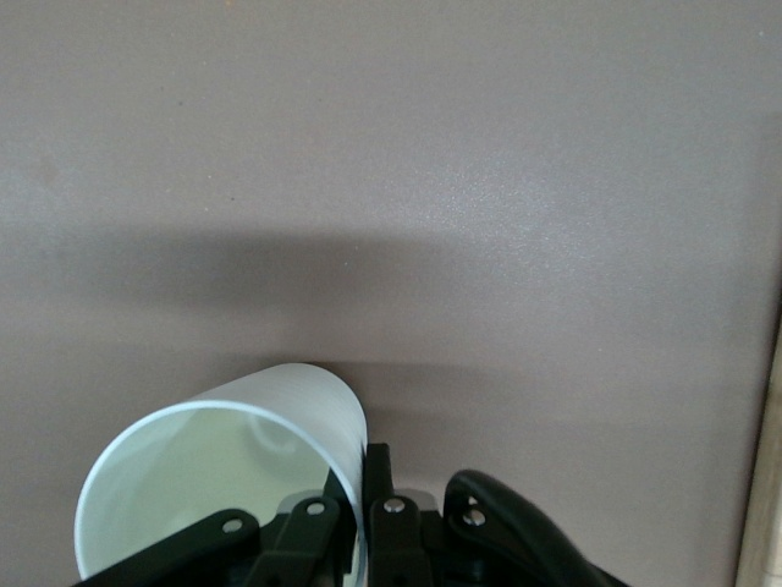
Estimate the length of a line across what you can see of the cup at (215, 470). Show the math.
Physical size: about 8.0 cm
Endpoints: (92, 468), (360, 474)
Size in the image = sqrt((360 - 92)^2 + (474 - 468)^2) = 268 px
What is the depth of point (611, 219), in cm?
18.8
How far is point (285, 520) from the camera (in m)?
0.118
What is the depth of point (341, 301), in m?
0.193
